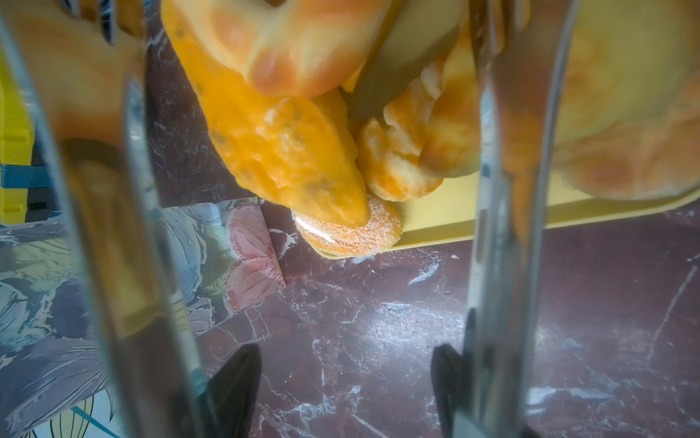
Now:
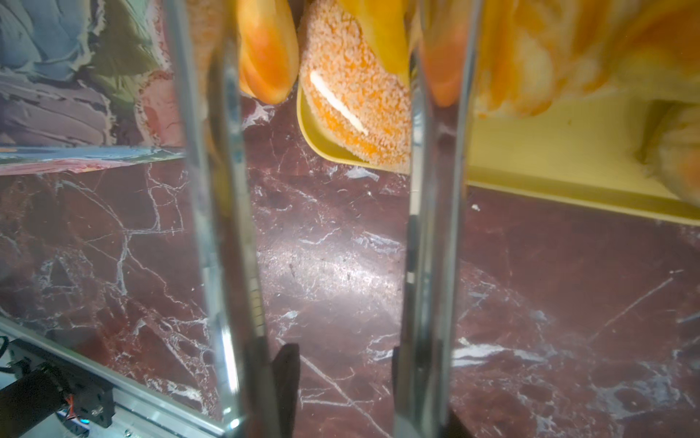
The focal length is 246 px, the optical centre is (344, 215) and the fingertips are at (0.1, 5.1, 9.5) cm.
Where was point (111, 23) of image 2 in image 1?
[209, 252]
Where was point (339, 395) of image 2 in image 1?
out of view
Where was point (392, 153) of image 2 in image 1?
[358, 247]
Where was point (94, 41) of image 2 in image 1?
[203, 268]
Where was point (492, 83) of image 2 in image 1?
[387, 189]
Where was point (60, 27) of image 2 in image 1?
[189, 270]
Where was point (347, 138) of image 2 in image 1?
[326, 249]
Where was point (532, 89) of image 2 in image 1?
[412, 182]
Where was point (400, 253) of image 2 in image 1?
[415, 313]
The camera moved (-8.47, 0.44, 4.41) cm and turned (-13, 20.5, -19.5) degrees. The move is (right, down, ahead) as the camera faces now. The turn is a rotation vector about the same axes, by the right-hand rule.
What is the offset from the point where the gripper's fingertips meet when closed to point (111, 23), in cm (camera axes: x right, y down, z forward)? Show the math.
Same point in image 1: (209, 252)
Lens distortion: small, but non-square pixels can throw off triangulation
Depth: about 11.5 cm
Right of the camera: about -11.0 cm
Down from the camera: about -8.4 cm
Offset = (right, down, depth) - fingertips = (-11.0, -8.4, 11.5) - (0.1, 5.1, 9.5) = (-11.1, -13.5, 2.0) cm
If I closed now, would that point be between the fingertips? no
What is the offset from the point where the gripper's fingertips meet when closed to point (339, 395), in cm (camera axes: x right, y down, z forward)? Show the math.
Same point in image 1: out of view, so can't triangulate
Depth: about 24.1 cm
Right of the camera: about -0.5 cm
Down from the camera: about 16.4 cm
Offset = (right, down, depth) - fingertips = (-0.5, 16.4, 24.1) - (0.1, 5.1, 9.5) = (-0.6, 11.3, 14.6) cm
If I closed now, would that point be between the fingertips? no
